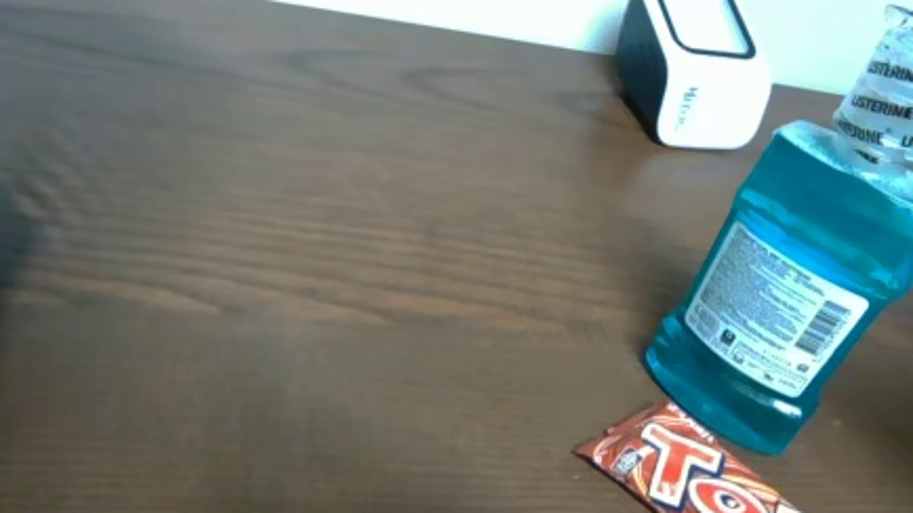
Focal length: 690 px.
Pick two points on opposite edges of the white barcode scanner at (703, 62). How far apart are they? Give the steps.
Real size ≈ 12.1 cm
Edge pixels: (616, 52), (769, 71)
Size in the image = √((769 - 616)² + (71 - 52)²) = 154 px
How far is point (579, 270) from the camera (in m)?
0.378
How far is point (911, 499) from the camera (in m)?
0.312
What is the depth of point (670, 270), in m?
0.398
